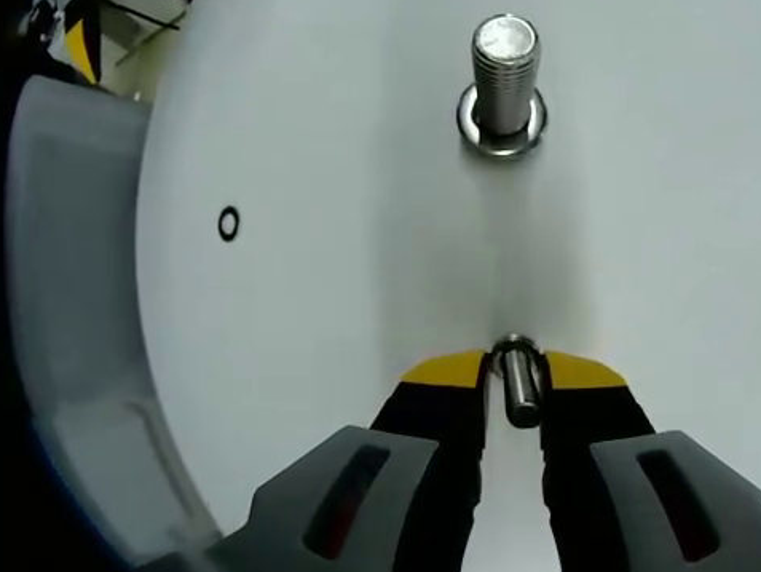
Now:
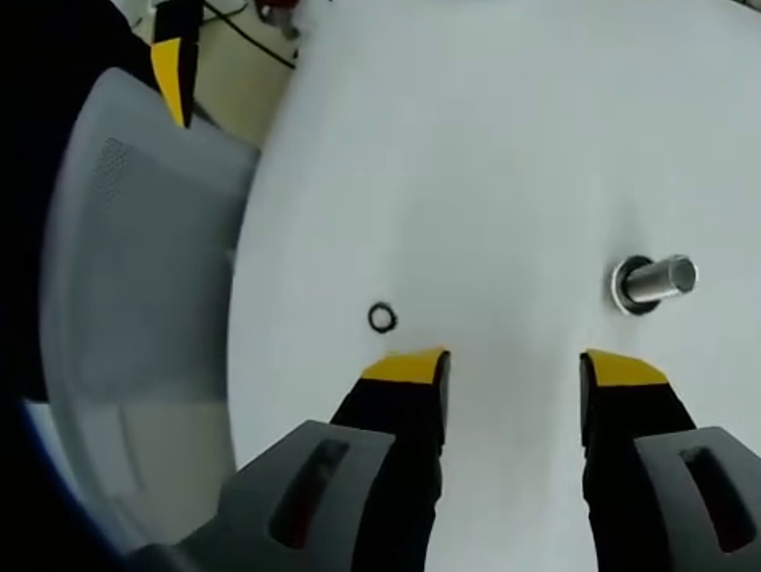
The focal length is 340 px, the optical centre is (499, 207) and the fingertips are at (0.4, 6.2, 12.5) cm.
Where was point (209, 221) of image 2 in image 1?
[113, 186]
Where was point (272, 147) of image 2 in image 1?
[159, 99]
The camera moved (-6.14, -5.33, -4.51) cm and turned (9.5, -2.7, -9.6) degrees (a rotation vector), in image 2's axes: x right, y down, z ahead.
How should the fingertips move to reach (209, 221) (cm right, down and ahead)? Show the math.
In image 1: (113, 186)
Lens distortion: too large to triangulate
Depth by eye ≈ 18.7 cm
Right of the camera ≈ -21.9 cm
Down from the camera ≈ 1.1 cm
From the fingertips = (right, down, depth) − fingertips = (-21.9, 1.1, 18.7) − (0.4, 6.2, 12.5) = (-22.3, -5.1, 6.2) cm
Would the fingertips close on that exact spot? no
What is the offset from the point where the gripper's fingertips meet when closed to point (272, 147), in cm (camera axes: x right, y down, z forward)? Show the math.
In image 1: (159, 99)
Lens distortion: too large to triangulate
Depth by eye ≈ 21.9 cm
Right of the camera ≈ -17.8 cm
Down from the camera ≈ -4.6 cm
From the fingertips = (right, down, depth) − fingertips = (-17.8, -4.6, 21.9) − (0.4, 6.2, 12.5) = (-18.2, -10.8, 9.4) cm
Would the fingertips close on that exact spot? no
